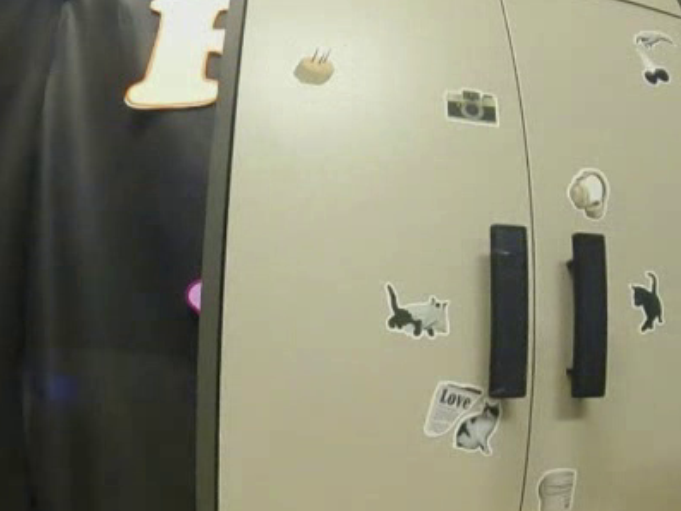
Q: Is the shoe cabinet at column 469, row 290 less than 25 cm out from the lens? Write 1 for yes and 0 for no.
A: 0
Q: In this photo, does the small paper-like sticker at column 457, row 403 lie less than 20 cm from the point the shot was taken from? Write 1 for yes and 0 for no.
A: 0
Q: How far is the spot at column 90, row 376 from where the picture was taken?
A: about 76.8 cm
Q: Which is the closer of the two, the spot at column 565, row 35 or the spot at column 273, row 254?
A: the spot at column 273, row 254
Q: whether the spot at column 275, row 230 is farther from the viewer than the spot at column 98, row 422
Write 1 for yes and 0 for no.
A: 0
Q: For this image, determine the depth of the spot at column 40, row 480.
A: about 72.4 cm
